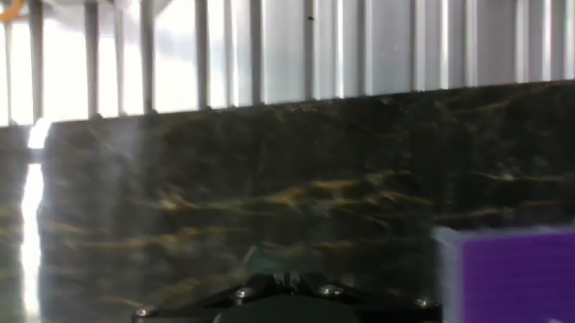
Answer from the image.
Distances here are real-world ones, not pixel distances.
How much is the distance from pixel (265, 214) to pixel (524, 136)?
0.205 m
How much is the distance from pixel (41, 58) to pixel (179, 232)?
0.161 m
How much is the distance from pixel (309, 129) to pixel (257, 165)?
0.048 m
What is the depth value of pixel (179, 232)?
0.328 m
Give me the range from the camera to pixel (257, 165).
0.328 m
Find the distance between pixel (41, 58) and the camera.
0.322 m
What's the z-distance of pixel (309, 129) from the camera?
0.328 m
